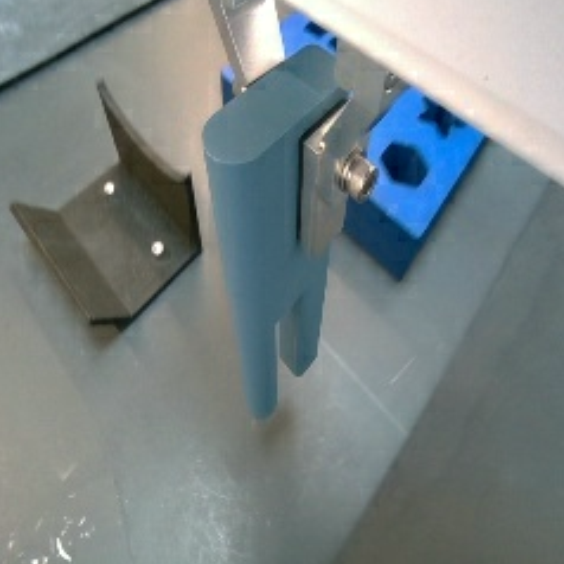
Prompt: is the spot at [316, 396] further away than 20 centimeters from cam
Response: yep

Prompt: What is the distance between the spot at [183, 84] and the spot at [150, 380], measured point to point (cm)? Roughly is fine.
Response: around 28 centimeters

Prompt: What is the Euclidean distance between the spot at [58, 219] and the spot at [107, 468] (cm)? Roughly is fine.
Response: around 18 centimeters

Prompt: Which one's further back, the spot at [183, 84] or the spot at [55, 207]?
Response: the spot at [183, 84]

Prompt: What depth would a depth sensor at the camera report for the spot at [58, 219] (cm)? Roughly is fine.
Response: around 33 centimeters

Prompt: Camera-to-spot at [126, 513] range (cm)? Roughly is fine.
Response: around 25 centimeters

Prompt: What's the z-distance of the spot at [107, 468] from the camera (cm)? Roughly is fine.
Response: around 26 centimeters

